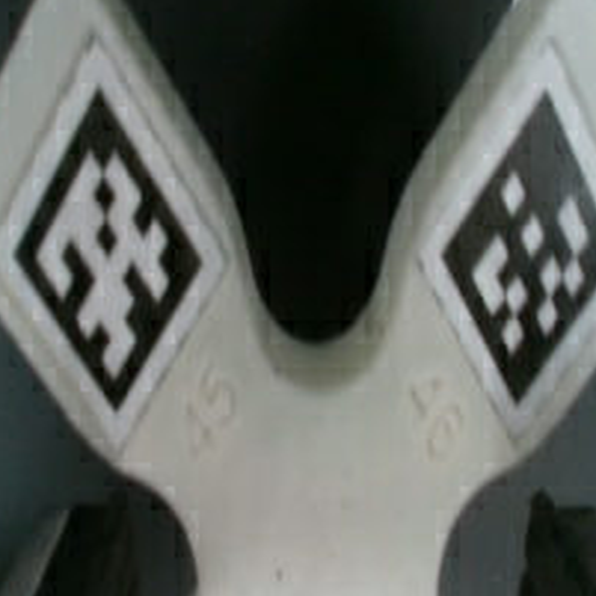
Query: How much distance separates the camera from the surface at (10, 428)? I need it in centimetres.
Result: Close to 11.6 centimetres.
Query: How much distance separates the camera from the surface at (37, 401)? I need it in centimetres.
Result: Close to 11.5 centimetres.
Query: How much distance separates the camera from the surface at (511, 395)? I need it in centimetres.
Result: Close to 7.5 centimetres.
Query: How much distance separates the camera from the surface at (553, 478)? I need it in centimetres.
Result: Close to 12.3 centimetres.
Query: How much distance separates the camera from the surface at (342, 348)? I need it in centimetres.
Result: Close to 8.3 centimetres.
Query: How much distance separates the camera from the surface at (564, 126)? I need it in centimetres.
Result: Close to 6.9 centimetres.
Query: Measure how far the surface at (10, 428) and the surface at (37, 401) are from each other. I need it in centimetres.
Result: Just about 0.8 centimetres.
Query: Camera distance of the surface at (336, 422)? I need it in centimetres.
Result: About 7.5 centimetres from the camera.
